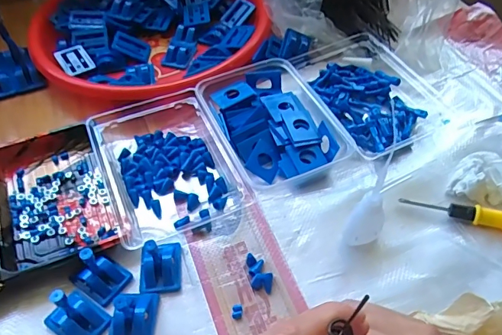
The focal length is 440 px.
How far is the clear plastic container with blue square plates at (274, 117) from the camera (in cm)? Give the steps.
Edges: (239, 68), (306, 185)
Actual size ≈ 14.2 cm
Size in pixels = sqrt((306 - 239)^2 + (185 - 68)^2) = 135 px
Distance = focal length * actual size / size in pixels = 440 * 14.2 / 135 = 46.3 cm
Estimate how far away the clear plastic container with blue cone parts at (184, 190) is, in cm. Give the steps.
Edges: (151, 99), (190, 230)
Actual size ≈ 13.6 cm
Size in pixels = sqrt((190 - 151)^2 + (230 - 99)^2) = 137 px
Distance = focal length * actual size / size in pixels = 440 * 13.6 / 137 = 43.7 cm
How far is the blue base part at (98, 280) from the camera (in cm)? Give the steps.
Edges: (79, 251), (126, 286)
Actual size ≈ 4.8 cm
Size in pixels = sqrt((126 - 79)^2 + (286 - 251)^2) = 59 px
Distance = focal length * actual size / size in pixels = 440 * 4.8 / 59 = 35.8 cm
